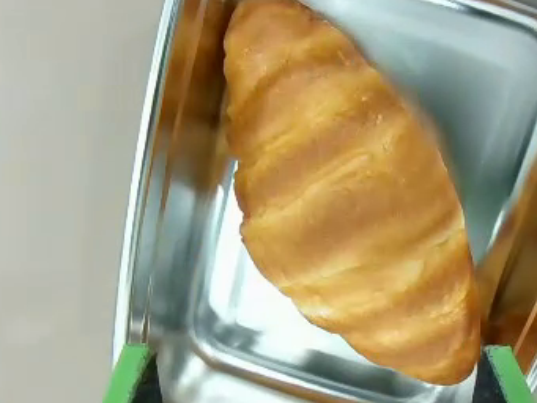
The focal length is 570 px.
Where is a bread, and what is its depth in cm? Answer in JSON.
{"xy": [348, 200], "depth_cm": 15.9}
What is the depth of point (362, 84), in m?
0.16
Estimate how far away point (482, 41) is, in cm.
17.5
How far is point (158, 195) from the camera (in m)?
0.16
